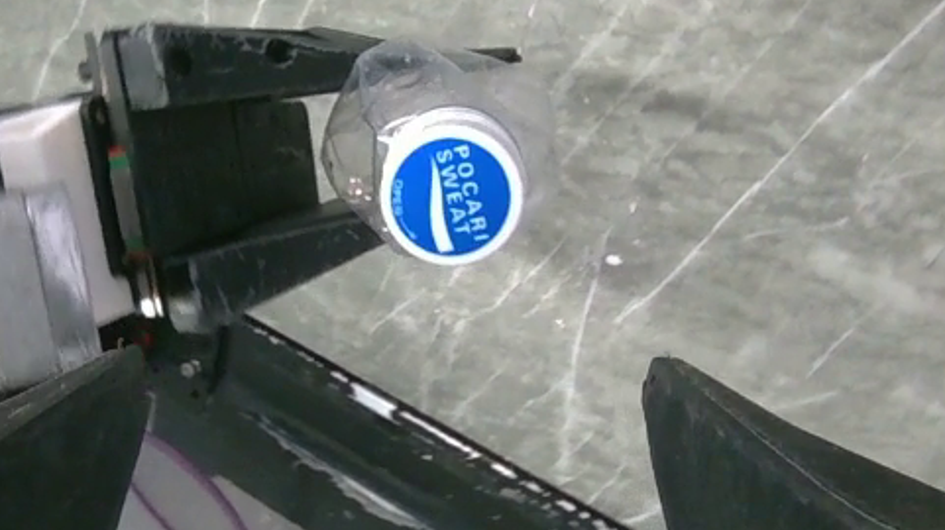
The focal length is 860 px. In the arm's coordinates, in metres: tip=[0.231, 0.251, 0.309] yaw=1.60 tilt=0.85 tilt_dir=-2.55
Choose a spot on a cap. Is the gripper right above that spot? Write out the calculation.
Cap: at (452, 173)
Where the gripper would land: (747, 202)
Error right in the image ≈ -0.003 m
Error up in the image ≈ 0.032 m
Image right, in the arm's axes = (cos(yaw), sin(yaw)) = (cos(1.60), sin(1.60)) = (-0.029, 1.000)
Image up, in the arm's axes = (-sin(yaw), cos(yaw)) = (-1.000, -0.029)
Move = error right × image right + error up × image up = -0.003 × (-0.029, 1.000) + 0.032 × (-1.000, -0.029) = (-0.032, -0.004) m
Goal = tip + move = (0.231, 0.251) + (-0.032, -0.004) = (0.199, 0.247) m
Length of the move = √((-0.032)² + (-0.004)²) = 0.032 m
Lined up (within 0.02 m)? 0.032 ≥ 0.02, so no
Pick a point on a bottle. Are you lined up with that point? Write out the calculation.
Bottle: at (441, 124)
Where the gripper would land: (747, 202)
Error right in the image ≈ -0.007 m
Error up in the image ≈ 0.041 m
Image right, in the arm's axes = (cos(yaw), sin(yaw)) = (cos(1.60), sin(1.60)) = (-0.029, 1.000)
Image up, in the arm's axes = (-sin(yaw), cos(yaw)) = (-1.000, -0.029)
Move = error right × image right + error up × image up = -0.007 × (-0.029, 1.000) + 0.041 × (-1.000, -0.029) = (-0.041, -0.008) m
Goal = tip + move = (0.231, 0.251) + (-0.041, -0.008) = (0.190, 0.243) m
Length of the move = √((-0.041)² + (-0.008)²) = 0.042 m
Lined up (within 0.02 m)? 0.042 ≥ 0.02, so no
